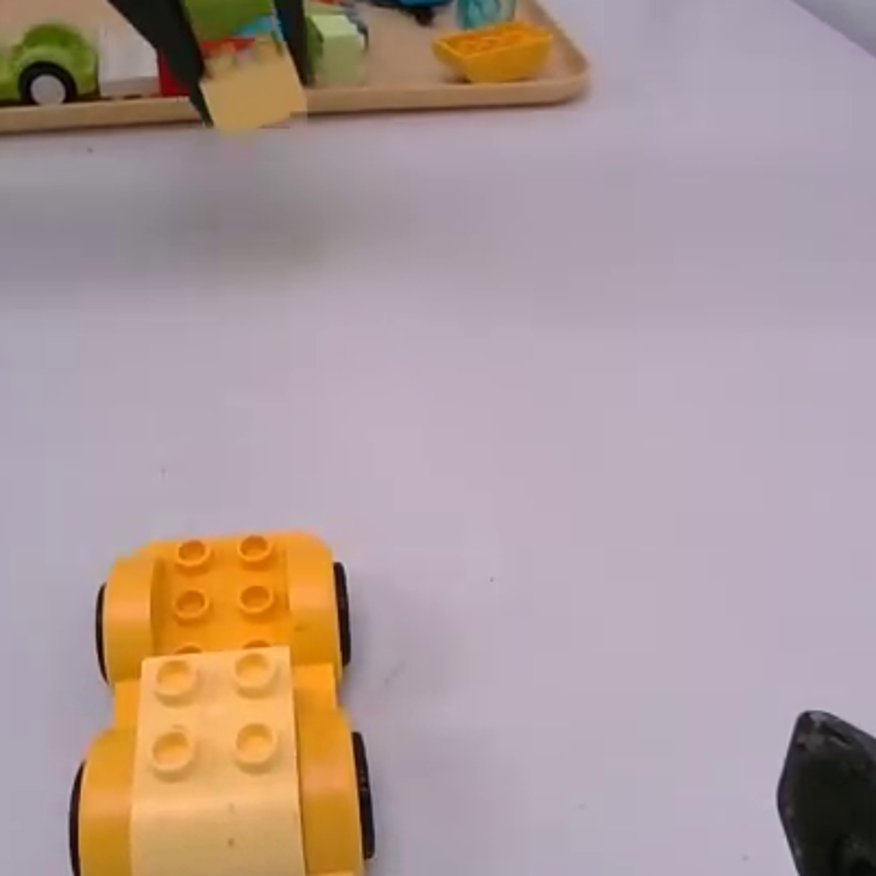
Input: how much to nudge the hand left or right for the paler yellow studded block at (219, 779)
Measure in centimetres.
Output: Left by 2.9 cm
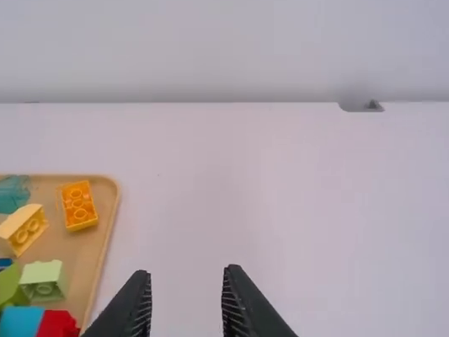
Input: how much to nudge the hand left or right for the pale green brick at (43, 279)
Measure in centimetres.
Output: Left by 11.9 cm
